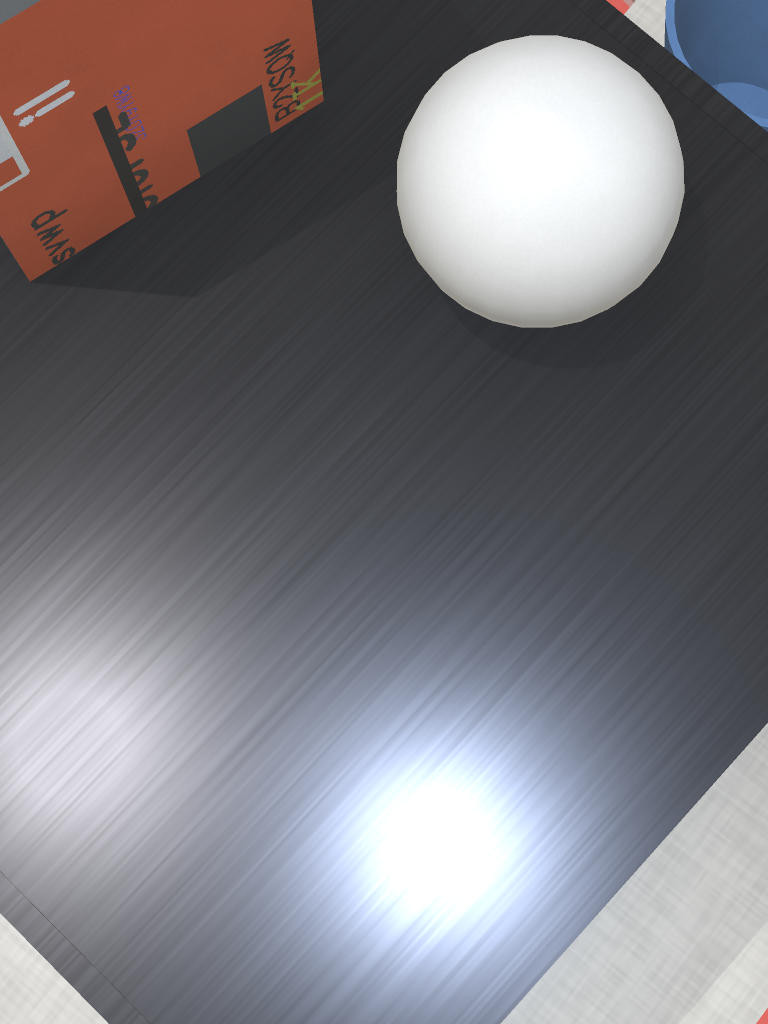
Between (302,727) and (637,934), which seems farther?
(637,934)

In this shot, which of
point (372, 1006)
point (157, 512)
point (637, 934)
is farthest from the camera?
point (637, 934)

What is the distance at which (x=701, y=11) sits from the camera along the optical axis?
625 millimetres

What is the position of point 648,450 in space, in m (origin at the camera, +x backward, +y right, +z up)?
(-0.413, 0.065, 0.015)

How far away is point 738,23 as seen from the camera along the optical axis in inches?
25.35

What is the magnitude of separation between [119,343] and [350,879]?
14.3 centimetres

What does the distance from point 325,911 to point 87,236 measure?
17.5 centimetres

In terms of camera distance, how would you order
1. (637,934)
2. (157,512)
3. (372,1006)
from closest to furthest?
(372,1006) < (157,512) < (637,934)

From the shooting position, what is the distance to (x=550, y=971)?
1.997ft

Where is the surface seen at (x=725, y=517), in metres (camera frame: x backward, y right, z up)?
(-0.409, 0.083, -0.001)

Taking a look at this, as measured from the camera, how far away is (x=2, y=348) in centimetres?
42.3

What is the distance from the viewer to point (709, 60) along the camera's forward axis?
66.2 centimetres

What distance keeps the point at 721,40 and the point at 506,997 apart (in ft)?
1.34

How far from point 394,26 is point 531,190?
4.01 inches

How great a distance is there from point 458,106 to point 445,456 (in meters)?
0.09

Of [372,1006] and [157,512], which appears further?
[157,512]

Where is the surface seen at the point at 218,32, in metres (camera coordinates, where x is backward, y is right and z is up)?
(-0.375, -0.037, 0.106)

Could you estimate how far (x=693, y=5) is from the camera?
0.61 meters

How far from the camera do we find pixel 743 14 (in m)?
0.64

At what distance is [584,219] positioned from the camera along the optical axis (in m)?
0.36

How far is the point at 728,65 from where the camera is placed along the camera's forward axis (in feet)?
2.20

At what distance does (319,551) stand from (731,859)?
27.7cm
